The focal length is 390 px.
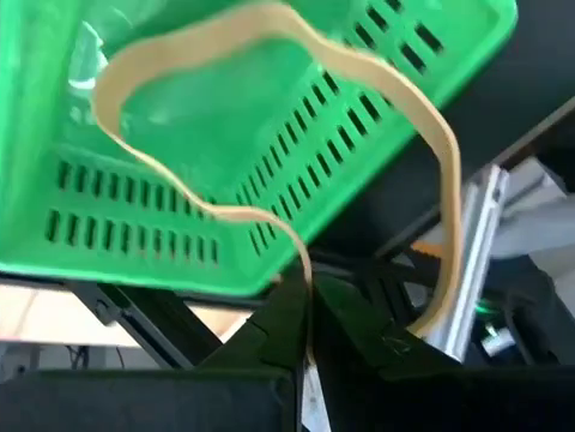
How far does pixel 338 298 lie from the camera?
3.40 inches

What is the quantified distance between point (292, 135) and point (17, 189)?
0.346 feet

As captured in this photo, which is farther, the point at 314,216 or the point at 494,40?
the point at 314,216

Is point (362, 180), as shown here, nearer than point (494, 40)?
No

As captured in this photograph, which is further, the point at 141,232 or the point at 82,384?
the point at 141,232

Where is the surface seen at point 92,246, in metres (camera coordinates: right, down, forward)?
(-0.080, 0.013, 0.155)

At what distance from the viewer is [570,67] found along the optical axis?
0.687ft

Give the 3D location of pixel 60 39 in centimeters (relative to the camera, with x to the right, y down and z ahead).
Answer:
(-6.9, -5.4, 11.4)

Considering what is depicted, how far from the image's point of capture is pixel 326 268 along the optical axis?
0.283 metres

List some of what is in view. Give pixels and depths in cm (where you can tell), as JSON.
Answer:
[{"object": "bright green basket", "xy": [186, 156], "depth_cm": 18.5}, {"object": "tan rubber band", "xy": [246, 36]}]

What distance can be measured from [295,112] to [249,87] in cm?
2.2

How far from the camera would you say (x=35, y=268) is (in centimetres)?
13.9

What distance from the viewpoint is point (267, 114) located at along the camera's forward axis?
0.575 ft

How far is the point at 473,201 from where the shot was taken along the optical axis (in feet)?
0.848

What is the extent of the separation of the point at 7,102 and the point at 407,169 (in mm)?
209

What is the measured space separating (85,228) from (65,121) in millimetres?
45

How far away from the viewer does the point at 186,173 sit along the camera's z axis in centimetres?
19.2

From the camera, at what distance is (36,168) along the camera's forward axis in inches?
5.82
